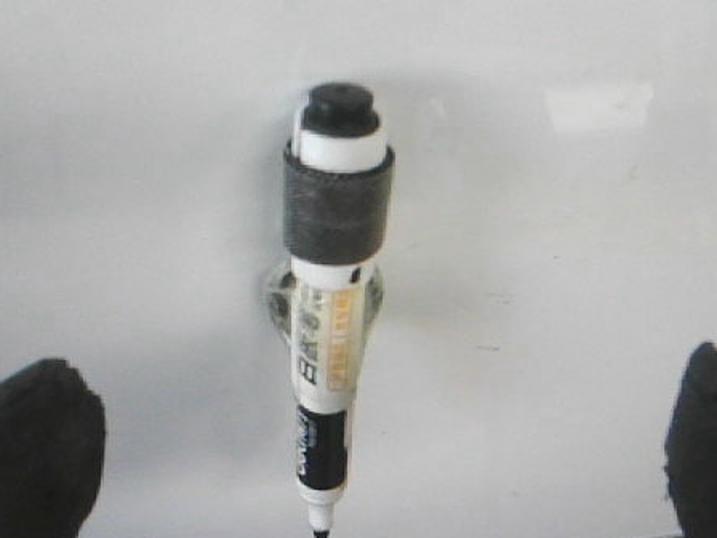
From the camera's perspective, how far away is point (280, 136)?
0.557 feet

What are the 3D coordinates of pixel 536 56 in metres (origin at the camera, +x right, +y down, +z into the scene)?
(0.037, -0.044, 0.161)

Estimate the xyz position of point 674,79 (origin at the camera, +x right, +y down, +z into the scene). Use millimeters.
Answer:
(69, -41, 168)

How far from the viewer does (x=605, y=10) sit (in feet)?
0.505

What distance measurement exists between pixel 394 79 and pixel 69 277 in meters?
0.094

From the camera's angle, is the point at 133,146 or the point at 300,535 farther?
the point at 300,535

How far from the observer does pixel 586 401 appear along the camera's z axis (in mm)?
261

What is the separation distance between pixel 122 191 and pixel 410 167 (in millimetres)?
65

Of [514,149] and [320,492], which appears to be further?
[320,492]

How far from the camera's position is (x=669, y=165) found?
18.7 cm

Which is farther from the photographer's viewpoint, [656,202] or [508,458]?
[508,458]

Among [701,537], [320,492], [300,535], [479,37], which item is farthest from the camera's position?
[300,535]

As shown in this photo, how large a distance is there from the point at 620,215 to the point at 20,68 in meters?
0.141

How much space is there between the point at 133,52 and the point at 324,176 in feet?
0.142

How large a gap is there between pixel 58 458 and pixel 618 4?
0.129 metres

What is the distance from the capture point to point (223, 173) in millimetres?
176

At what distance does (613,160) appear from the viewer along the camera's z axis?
184 millimetres

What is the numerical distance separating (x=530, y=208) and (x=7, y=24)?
0.396 ft

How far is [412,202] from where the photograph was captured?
18.9 centimetres

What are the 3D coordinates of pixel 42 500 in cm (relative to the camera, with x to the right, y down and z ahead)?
(-3.5, 2.6, 9.0)

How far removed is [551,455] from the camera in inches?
11.29

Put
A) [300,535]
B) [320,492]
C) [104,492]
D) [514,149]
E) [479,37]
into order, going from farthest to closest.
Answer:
1. [300,535]
2. [104,492]
3. [320,492]
4. [514,149]
5. [479,37]

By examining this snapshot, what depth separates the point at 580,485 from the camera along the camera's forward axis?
307 mm
